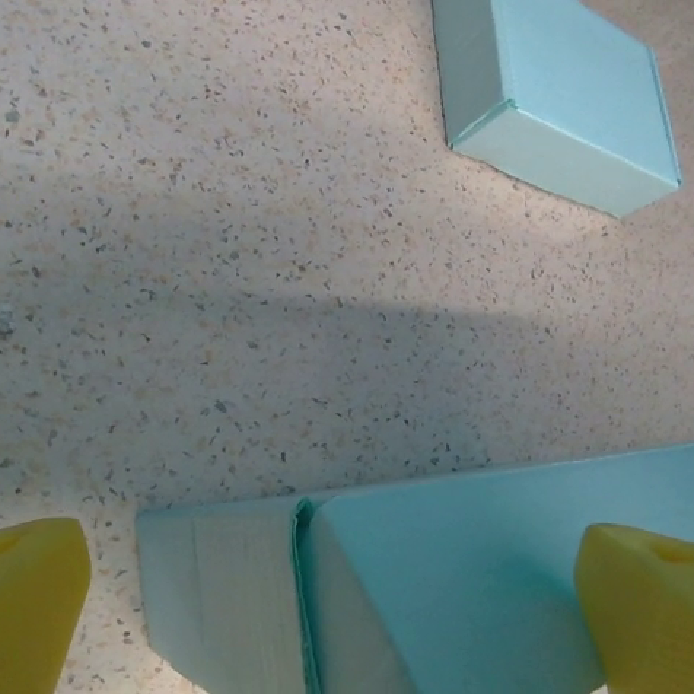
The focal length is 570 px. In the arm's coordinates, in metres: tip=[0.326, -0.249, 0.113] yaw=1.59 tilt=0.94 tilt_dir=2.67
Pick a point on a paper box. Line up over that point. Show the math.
Paper box: pixel (483, 579)
Spot straight below the gripper: (329, 551)
Offset right in the image: about 0.020 m
Offset up in the image: about -0.004 m
Image right, in the arm's axes = (cos(yaw), sin(yaw)) = (cos(1.59), sin(1.59)) = (-0.019, 1.000)
Image up, in the arm's axes = (-sin(yaw), cos(yaw)) = (-1.000, -0.019)
Move = offset right * image right + offset up * image up = 0.020 * (-0.019, 1.000) + (-0.004) * (-1.000, -0.019) = (0.004, 0.020) m
Target = tip + move = (0.326, -0.249) + (0.004, 0.020) = (0.330, -0.229) m
Distance to move = sqrt(0.004^2 + 0.020^2) = 0.02040 m
Lined up before the move (within 0.02 m)? 0.02040 >= 0.02, so no
